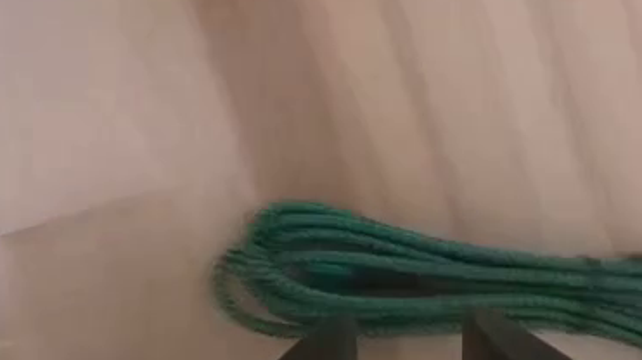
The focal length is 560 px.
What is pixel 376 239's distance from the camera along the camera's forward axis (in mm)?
144

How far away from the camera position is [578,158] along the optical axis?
151 mm

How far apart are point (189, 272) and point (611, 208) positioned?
11.7 centimetres

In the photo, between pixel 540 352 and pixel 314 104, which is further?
pixel 314 104

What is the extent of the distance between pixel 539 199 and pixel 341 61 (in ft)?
0.215

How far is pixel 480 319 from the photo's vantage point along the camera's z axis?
94mm

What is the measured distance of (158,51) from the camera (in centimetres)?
15.5

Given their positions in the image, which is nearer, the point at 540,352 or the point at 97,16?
the point at 540,352

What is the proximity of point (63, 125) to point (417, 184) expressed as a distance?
95 millimetres

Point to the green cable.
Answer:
[540, 293]

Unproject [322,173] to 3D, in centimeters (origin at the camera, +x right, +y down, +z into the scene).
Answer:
(0.1, -0.1, 15.2)

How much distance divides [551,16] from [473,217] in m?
0.058

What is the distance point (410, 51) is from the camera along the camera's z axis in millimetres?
153

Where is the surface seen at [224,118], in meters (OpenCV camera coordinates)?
(-0.025, -0.016, 0.153)

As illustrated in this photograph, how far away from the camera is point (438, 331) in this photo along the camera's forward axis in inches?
5.53

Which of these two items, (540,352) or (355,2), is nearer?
(540,352)

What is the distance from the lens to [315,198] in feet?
0.498

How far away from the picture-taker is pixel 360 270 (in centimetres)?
14.4
